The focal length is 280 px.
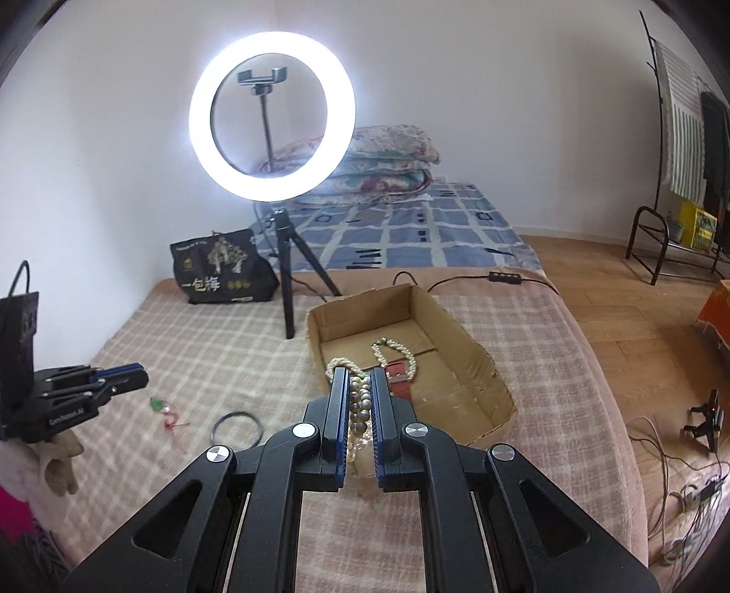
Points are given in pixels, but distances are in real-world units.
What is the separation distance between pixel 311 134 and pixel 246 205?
643 millimetres

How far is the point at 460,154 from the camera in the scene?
4.299ft

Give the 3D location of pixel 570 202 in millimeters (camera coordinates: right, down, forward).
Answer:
(1289, -616, 1282)

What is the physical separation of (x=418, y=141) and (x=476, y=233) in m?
0.430

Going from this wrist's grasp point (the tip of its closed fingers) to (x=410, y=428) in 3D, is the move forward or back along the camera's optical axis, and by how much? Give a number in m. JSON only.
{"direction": "back", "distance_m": 0.052}

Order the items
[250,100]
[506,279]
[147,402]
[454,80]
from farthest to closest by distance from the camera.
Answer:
1. [454,80]
2. [250,100]
3. [506,279]
4. [147,402]

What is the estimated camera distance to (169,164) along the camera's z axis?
2.071ft

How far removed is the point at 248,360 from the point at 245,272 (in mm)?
191

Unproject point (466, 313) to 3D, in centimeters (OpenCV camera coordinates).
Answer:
(17.5, 1.7, 43.5)

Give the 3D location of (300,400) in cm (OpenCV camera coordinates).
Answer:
(-7.5, 12.2, 33.4)

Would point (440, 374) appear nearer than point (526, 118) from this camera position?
Yes

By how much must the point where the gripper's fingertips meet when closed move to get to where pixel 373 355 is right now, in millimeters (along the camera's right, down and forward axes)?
(18, 35, 251)

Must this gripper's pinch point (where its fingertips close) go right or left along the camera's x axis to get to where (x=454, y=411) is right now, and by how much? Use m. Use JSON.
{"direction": "right", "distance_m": 0.105}

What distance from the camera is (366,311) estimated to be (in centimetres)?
41.9

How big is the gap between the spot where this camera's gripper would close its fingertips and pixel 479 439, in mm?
142

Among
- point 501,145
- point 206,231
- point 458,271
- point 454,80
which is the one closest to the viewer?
point 458,271

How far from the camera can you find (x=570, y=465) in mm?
197

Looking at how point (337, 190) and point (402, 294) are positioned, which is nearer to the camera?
point (402, 294)

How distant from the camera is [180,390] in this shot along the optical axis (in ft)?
1.170

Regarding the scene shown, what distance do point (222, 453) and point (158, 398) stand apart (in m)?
0.409

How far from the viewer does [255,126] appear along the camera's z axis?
1.040m

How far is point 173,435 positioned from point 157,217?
2.081ft

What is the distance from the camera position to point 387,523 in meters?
0.198

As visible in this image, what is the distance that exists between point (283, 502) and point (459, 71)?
5.500 feet

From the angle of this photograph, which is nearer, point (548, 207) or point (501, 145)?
point (501, 145)

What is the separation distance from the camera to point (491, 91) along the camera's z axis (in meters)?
1.047

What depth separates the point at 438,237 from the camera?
752 millimetres
